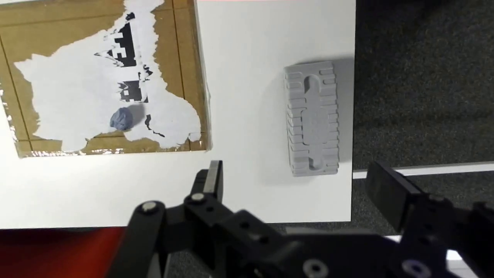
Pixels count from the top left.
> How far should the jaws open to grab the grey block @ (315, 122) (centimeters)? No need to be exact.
6 cm
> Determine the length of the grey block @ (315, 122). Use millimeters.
134 mm
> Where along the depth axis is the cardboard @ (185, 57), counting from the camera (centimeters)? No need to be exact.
36 cm
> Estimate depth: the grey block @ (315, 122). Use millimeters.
319 mm
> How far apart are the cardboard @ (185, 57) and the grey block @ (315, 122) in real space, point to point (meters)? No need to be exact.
0.18 m
